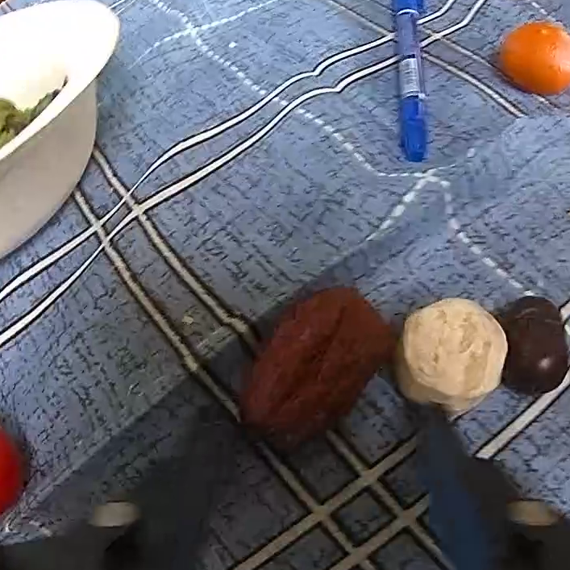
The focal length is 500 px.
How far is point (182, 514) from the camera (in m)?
0.079
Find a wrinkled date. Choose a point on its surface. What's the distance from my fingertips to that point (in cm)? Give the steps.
Where the fingertips would meet: at (322, 416), depth ~ 13.1 cm
Wrinkled date: at (327, 347), depth ~ 11.7 cm
Forward = object depth - fingertip depth = 11.7 - 13.1 = -1.4 cm
Right of the fingertips ~ 0.1 cm
Down from the fingertips ~ -2.1 cm
Straight-line distance = sqrt(forward**2 + right**2 + down**2) = sqrt((-1.4)**2 + 0.1**2 + (-2.1)**2) = 2.5 cm
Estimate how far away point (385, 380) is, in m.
0.134
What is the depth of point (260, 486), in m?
0.121
